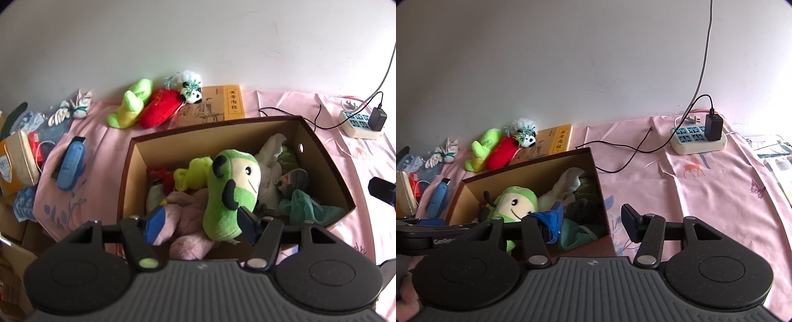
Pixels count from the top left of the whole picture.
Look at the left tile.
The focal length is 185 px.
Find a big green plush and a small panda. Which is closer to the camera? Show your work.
Big green plush: at (229, 191), depth ≈ 18.4 cm
Small panda: at (193, 91), depth ≈ 50.6 cm
Depths: 18.4 < 50.6
Closer: big green plush
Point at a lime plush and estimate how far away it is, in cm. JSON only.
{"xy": [131, 103], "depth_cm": 44.7}
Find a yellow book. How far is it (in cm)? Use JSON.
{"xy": [217, 103], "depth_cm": 50.8}
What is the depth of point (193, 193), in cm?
28.9
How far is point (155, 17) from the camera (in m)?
0.389
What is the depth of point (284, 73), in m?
0.510
